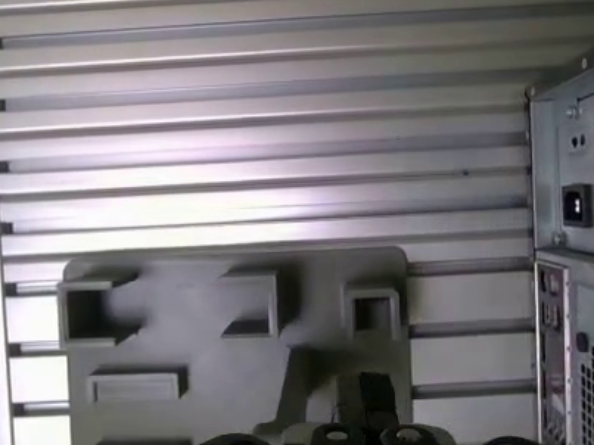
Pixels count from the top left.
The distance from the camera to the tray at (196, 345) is 37 cm.
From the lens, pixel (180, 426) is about 37 cm away.
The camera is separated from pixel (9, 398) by 38 cm.
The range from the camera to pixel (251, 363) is 37 cm.
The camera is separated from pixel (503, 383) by 37 cm.
